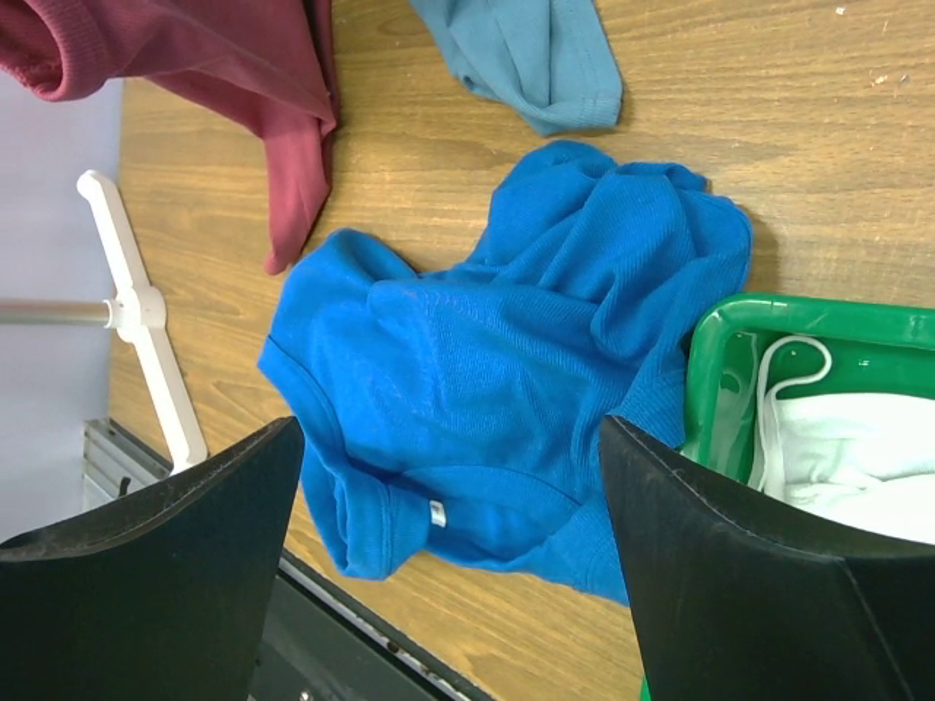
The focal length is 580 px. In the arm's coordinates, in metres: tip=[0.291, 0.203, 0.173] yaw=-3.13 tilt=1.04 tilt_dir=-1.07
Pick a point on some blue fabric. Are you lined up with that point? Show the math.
Blue fabric: pixel (459, 387)
Where the gripper would land if lowered straight down: (627, 399)
Gap right in the picture ≈ -0.090 m
Gap up in the picture ≈ 0.002 m
Picture right, in the arm's axes = (cos(yaw), sin(yaw)) = (cos(-3.13), sin(-3.13)) = (-1.000, -0.012)
Picture up, in the arm's axes = (-sin(yaw), cos(yaw)) = (0.012, -1.000)
Move = gap right × picture right + gap up × picture up = -0.090 × (-1.000, -0.012) + 0.002 × (0.012, -1.000) = (0.090, -0.001) m
New position = tip + move = (0.291, 0.203) + (0.090, -0.001) = (0.381, 0.202) m
Distance to move = √(0.090² + (-0.001)²) = 0.090 m
Lined up (within 0.02 m)? 0.090 ≥ 0.02, so no
